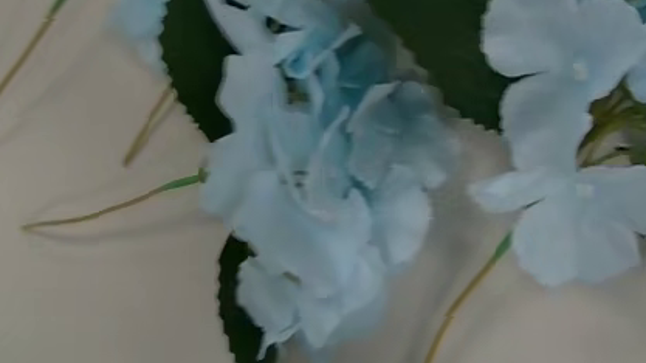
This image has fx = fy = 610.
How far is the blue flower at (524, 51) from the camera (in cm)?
17.8
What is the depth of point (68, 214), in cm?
38.1
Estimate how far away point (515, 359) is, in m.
0.265
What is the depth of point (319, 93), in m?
0.233
